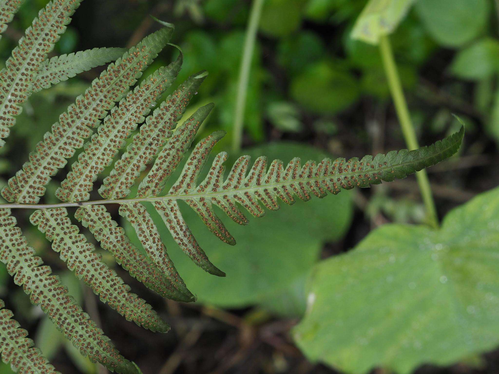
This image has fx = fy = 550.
- Which has the larger depth value, the fern leaflet seen at column 94, row 268 or the broad green leaf seen at column 261, row 242? Reply in plain English.
- The broad green leaf, by depth.
- Guess how far the round green leaf seen at column 325, row 88 is from the lens. A rough figure will do. Reply in plain English.
- 11 inches, roughly.
- Distance from the round green leaf seen at column 325, row 88 to the fern leaflet seen at column 94, row 268? A rough figure will do. Reply in plain English.
- Just about 6 inches.
- What is the distance between the broad green leaf seen at column 261, row 242 and the spot at column 432, row 266, measured point to point? A rough figure will do. Reply in plain English.
- That's roughly 3 inches.
- How far away from the viewer does the spot at column 464, row 264 sit? A rough figure will do. Reply in plain English.
- Somewhere near 8 inches.
